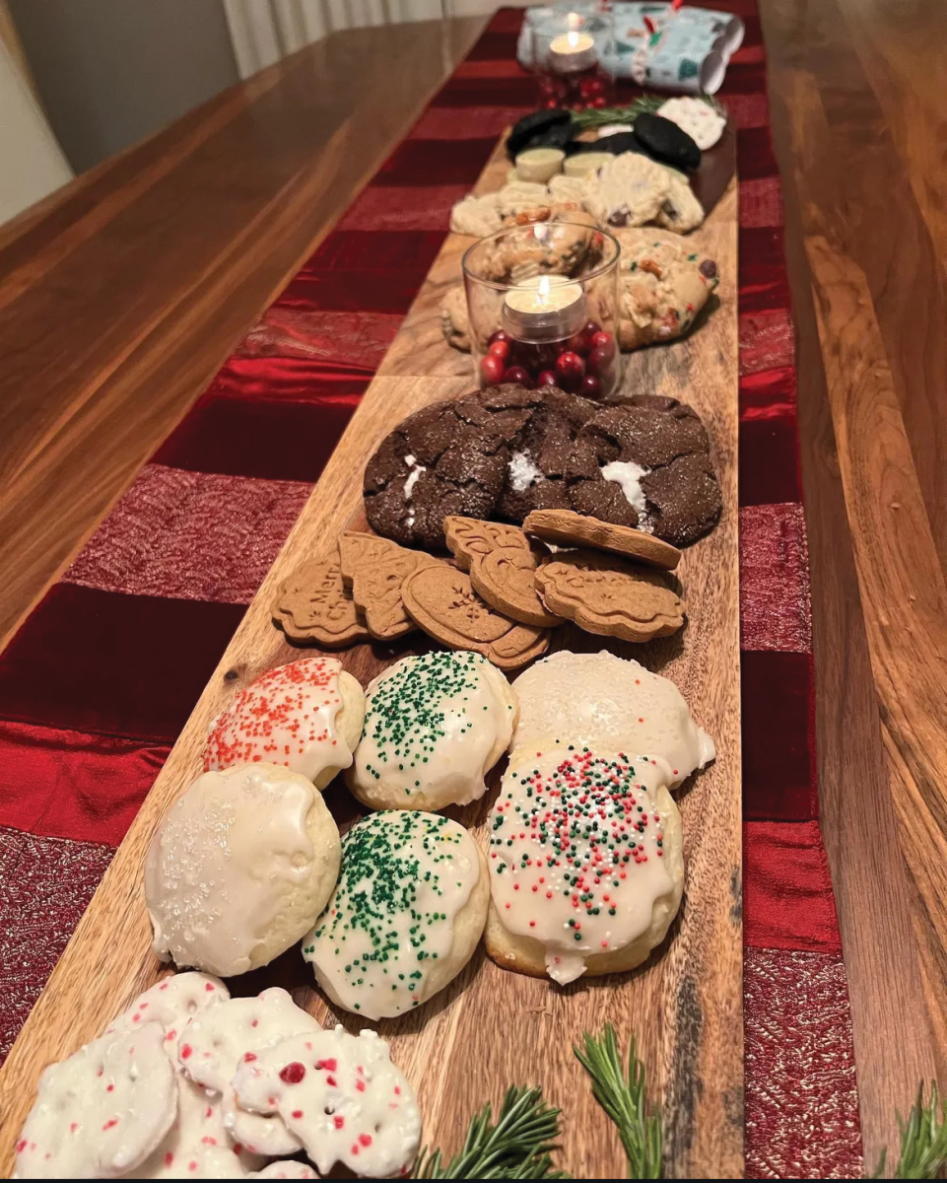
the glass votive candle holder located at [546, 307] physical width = 8 centimetres
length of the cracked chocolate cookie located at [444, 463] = 8 centimetres
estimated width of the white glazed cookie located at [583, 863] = 6 centimetres
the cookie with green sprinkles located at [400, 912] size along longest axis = 6 centimetres
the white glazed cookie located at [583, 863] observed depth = 44 centimetres
